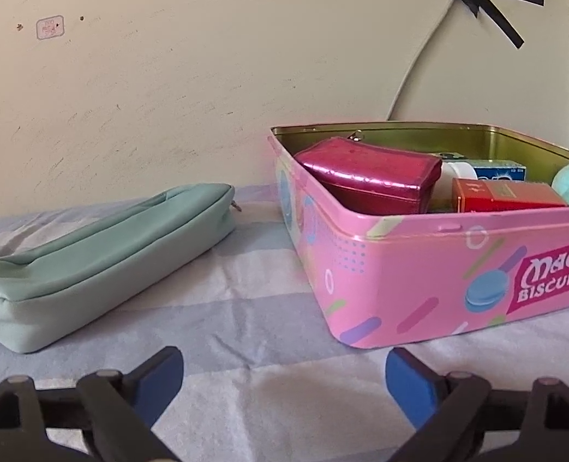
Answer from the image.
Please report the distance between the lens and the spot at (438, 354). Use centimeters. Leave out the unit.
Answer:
19.3
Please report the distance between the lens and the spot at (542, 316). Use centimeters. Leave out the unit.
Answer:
21.1
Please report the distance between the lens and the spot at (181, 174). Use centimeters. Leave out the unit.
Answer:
46.3
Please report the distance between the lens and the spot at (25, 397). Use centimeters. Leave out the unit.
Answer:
7.6
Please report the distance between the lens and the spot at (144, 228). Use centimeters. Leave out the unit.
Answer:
31.7
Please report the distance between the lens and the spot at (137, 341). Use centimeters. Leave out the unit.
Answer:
21.1
